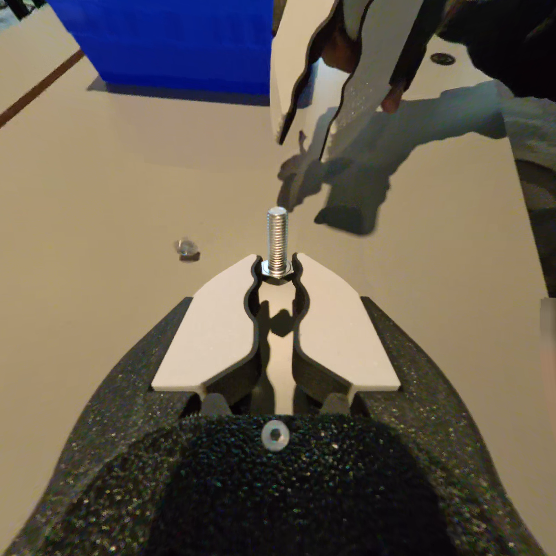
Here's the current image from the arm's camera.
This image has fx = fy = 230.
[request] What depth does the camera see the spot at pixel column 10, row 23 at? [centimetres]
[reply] 219.1 centimetres.
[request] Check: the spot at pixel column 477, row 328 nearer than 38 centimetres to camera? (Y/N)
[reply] Y.
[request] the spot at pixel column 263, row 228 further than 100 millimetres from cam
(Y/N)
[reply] Y.
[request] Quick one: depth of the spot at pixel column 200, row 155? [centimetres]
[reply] 25.6 centimetres.
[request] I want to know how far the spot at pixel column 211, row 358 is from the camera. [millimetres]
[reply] 71 millimetres.
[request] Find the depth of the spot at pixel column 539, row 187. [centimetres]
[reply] 31.9 centimetres.
